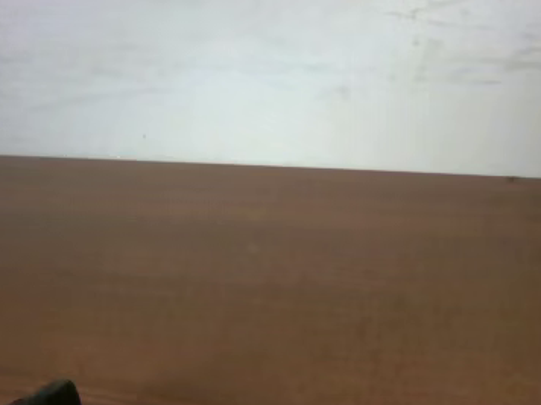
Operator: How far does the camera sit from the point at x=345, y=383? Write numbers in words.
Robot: thirty-one centimetres
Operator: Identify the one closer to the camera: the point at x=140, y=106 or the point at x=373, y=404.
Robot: the point at x=373, y=404
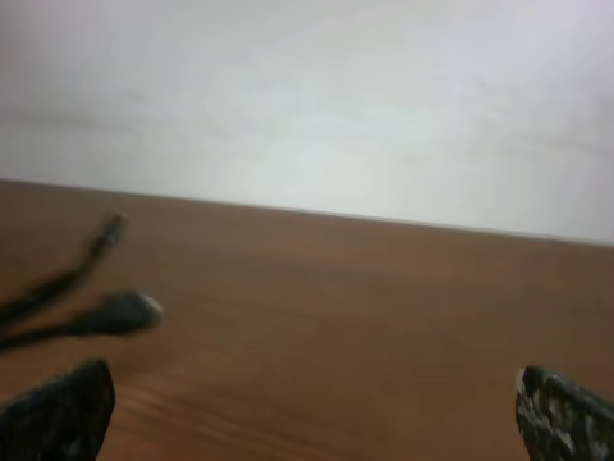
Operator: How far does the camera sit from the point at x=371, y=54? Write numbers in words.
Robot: fifty-six centimetres
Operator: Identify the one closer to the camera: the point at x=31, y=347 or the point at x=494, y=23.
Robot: the point at x=31, y=347
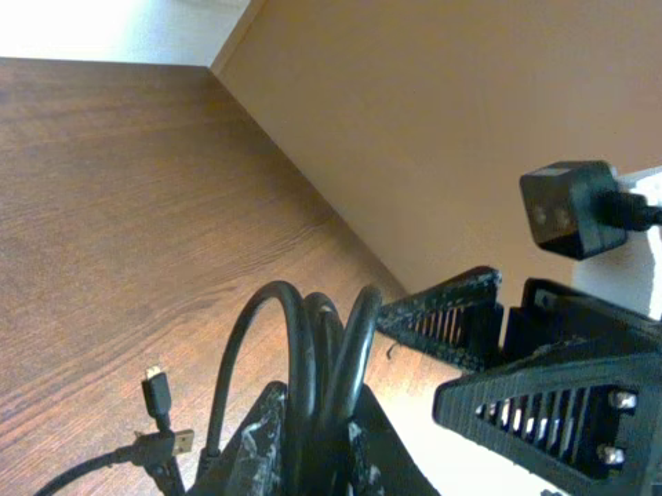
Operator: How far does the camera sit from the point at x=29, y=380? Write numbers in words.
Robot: thirty-seven centimetres
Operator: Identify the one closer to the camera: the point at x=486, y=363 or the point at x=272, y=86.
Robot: the point at x=486, y=363
